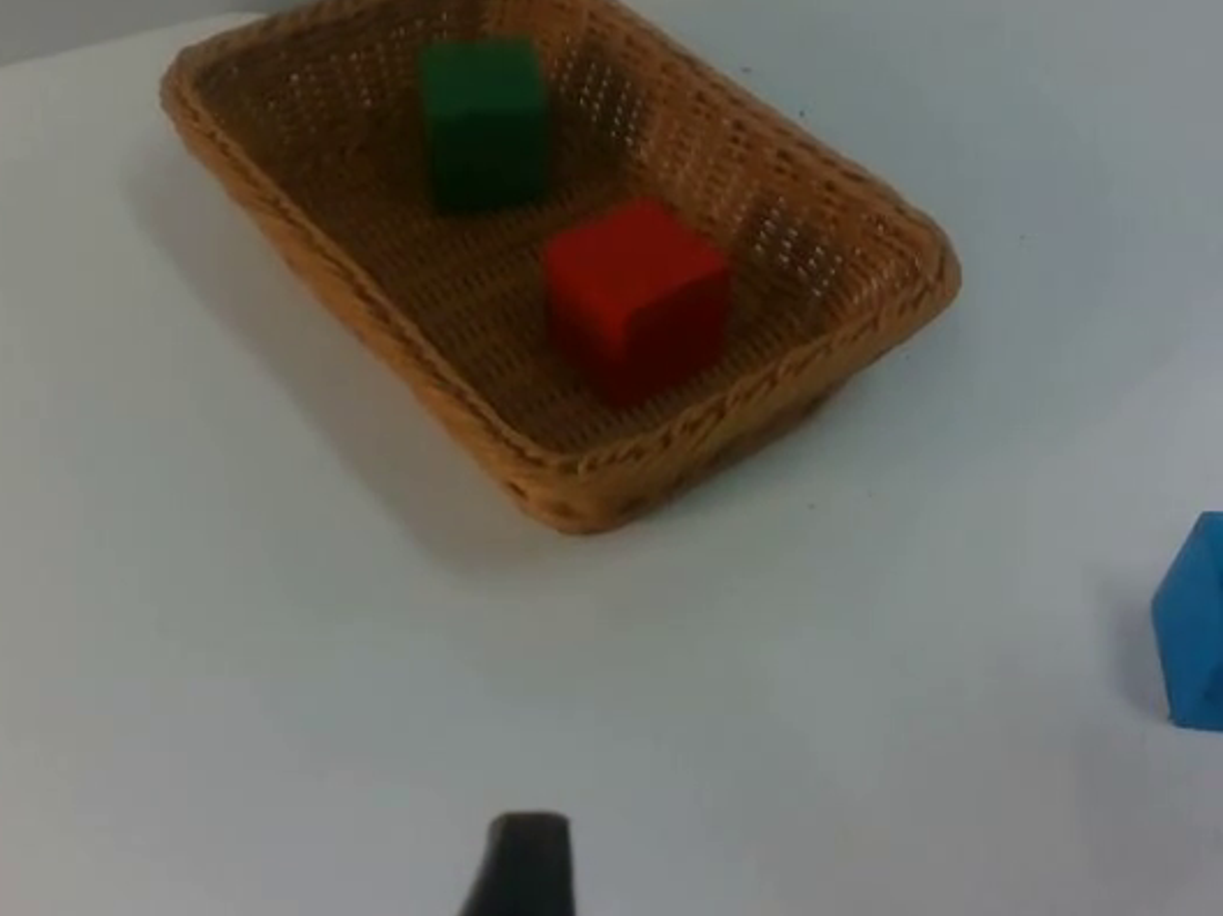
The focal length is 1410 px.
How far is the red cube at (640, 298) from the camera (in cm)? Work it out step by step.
Real size ≈ 7.1 cm
Endpoints: (554, 339), (725, 258)
Size in pixels = sqrt((725 - 554)^2 + (339 - 258)^2) = 189 px
Depth = focal length * real size / size in pixels = 1410 * 7.1 / 189 = 53.0 cm
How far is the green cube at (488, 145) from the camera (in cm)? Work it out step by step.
Real size ≈ 6.7 cm
Endpoints: (479, 43), (495, 207)
Size in pixels = sqrt((495 - 479)^2 + (207 - 43)^2) = 165 px
Depth = focal length * real size / size in pixels = 1410 * 6.7 / 165 = 57.3 cm
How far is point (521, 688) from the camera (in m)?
0.468
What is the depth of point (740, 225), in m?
0.576
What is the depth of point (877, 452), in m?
0.532
